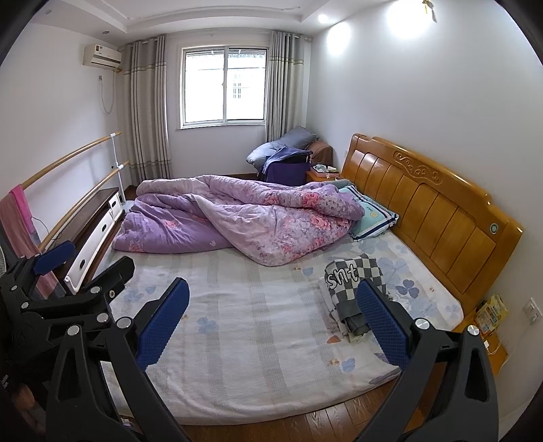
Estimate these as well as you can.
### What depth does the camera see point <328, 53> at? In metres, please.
roughly 2.12 m

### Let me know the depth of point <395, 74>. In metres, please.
roughly 1.19 m

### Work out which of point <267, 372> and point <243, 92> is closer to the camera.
point <267, 372>

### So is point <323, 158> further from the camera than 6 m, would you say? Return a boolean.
false

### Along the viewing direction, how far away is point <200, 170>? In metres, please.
roughly 3.34 m

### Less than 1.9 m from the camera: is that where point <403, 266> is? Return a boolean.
true

